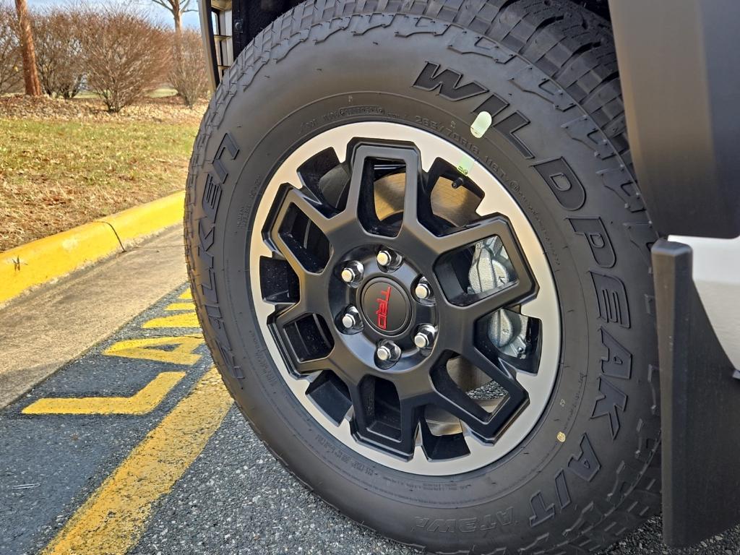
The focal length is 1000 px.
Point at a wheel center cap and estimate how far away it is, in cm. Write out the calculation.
Position in the image: (386, 306)
Opposite edges: (373, 280), (397, 333)
Span in pixels = √((397 − 373)² + (333 − 280)²) = 58 px
True span ≈ 7.5 cm
Depth = focal length × true span / span in pixels = 1000 × 7.5 / 58 = 129.3 cm
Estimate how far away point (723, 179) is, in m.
1.04
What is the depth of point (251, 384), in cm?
141.1
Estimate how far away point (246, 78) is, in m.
1.32
